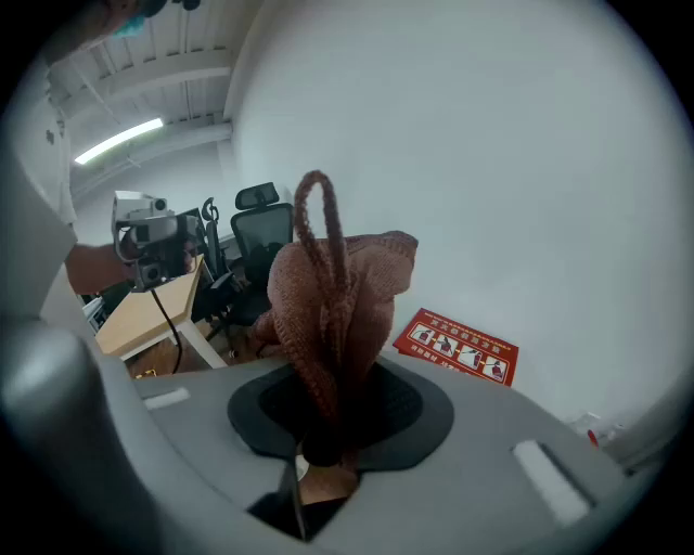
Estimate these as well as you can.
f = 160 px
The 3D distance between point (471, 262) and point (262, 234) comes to 1188 millimeters.
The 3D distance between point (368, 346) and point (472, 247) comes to 439 millimeters.
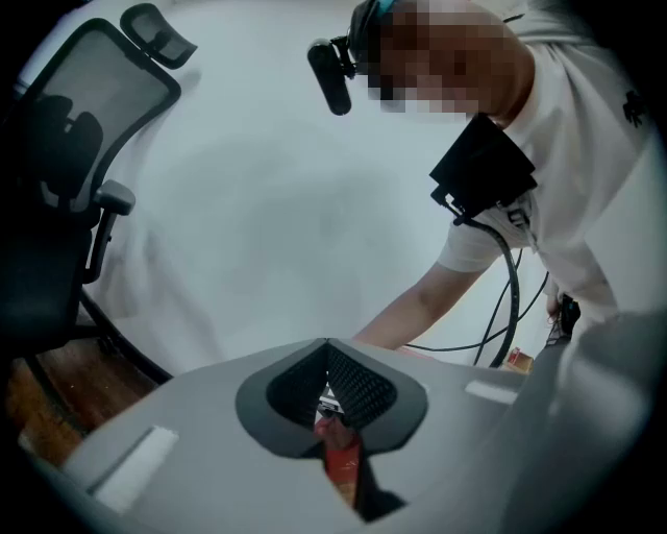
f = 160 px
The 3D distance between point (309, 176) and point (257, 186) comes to 124 millimeters.
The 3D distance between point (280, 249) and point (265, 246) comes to 38 millimeters.
